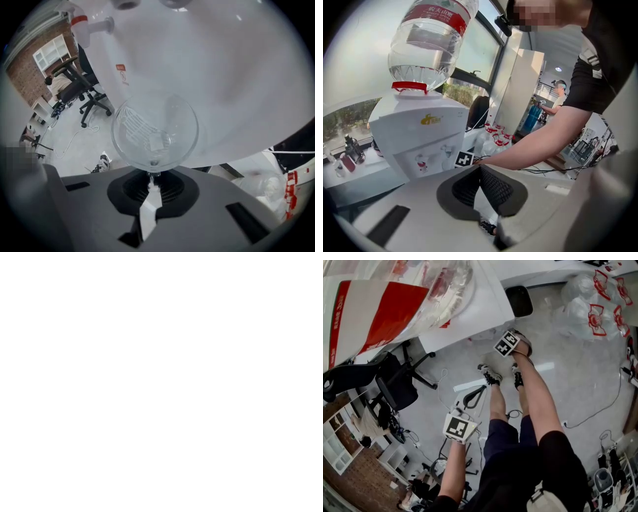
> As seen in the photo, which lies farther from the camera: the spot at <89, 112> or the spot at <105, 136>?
spot at <89, 112>
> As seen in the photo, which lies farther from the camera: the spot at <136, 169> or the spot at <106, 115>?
spot at <106, 115>
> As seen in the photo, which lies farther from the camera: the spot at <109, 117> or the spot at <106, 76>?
spot at <109, 117>
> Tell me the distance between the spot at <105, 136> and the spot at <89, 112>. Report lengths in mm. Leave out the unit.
581
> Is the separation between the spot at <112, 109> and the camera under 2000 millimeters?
yes
